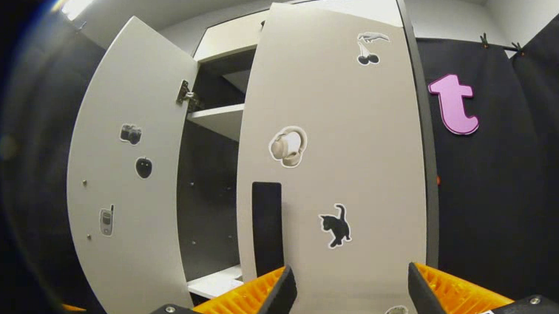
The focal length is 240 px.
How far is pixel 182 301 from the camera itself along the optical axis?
0.441m

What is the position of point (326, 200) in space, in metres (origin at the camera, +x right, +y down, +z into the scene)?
(0.066, 0.071, 0.328)

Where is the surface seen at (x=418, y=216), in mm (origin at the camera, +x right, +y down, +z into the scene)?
(197, 101, 288)

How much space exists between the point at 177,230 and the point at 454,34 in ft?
6.379

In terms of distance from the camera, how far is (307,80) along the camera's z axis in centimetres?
36.8

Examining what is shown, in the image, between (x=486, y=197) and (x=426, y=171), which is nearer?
(x=426, y=171)

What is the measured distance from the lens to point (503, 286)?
1.450 feet

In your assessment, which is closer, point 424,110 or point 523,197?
point 424,110

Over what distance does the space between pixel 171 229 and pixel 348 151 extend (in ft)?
1.467

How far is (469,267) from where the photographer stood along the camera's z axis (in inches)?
21.72

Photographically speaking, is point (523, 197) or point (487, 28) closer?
point (523, 197)

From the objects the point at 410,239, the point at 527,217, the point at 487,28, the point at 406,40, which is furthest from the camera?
the point at 487,28

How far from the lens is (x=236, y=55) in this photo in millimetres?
569

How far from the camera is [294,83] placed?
36.9cm

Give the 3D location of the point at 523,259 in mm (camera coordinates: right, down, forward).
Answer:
(854, 464, 430)

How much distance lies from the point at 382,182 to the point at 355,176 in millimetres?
42

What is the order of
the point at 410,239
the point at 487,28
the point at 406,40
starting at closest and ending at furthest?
the point at 410,239
the point at 406,40
the point at 487,28

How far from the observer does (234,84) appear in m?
0.749

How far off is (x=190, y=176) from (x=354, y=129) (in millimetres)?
439

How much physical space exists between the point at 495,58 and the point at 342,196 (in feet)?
3.746

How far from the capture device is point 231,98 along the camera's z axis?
75.4 centimetres

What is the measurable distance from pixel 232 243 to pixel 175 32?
220.1 centimetres

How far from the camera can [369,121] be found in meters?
0.341
